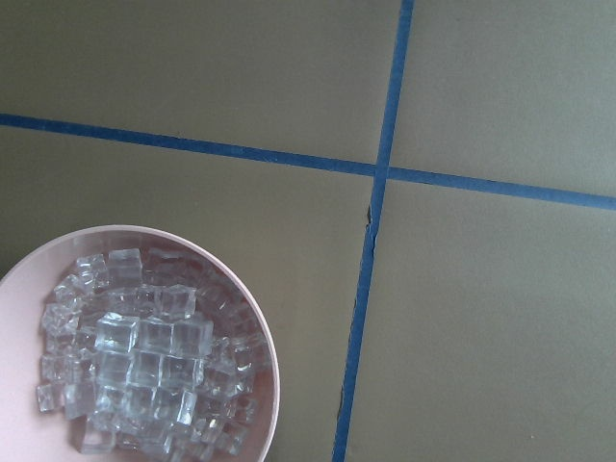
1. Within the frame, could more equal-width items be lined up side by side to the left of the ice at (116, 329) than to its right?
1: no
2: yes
1: no
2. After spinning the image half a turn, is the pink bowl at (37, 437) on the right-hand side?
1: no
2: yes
2: yes
